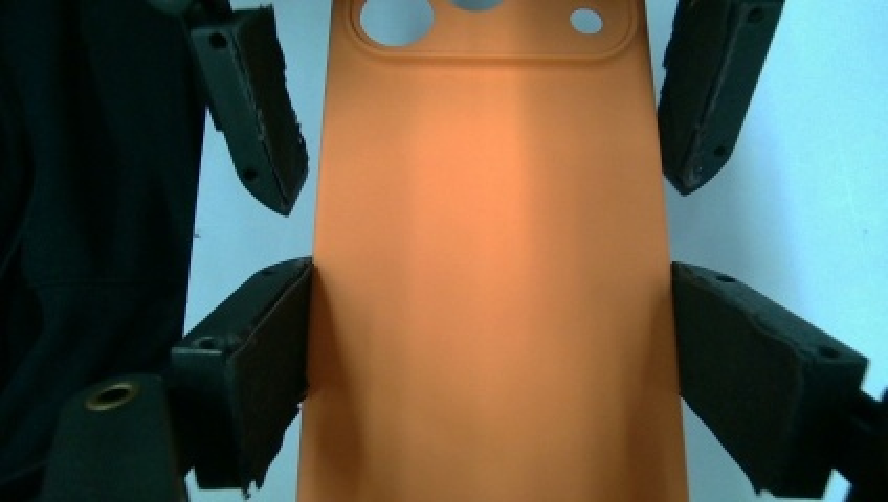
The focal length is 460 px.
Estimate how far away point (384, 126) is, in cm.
8.7
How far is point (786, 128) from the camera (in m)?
0.187
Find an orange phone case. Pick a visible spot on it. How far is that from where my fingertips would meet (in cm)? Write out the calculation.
Where the fingertips would meet: pixel (480, 277), depth ≈ 11.2 cm
Orange phone case: pixel (495, 373), depth ≈ 7.7 cm
Forward = object depth - fingertip depth = 7.7 - 11.2 = -3.5 cm
Right of the fingertips ≈ 0.0 cm
Down from the fingertips ≈ 1.4 cm
Total distance = sqrt(forward^2 + right^2 + down^2) = sqrt((-3.5)^2 + 0.0^2 + 1.4^2) = 3.8 cm
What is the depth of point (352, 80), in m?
0.089
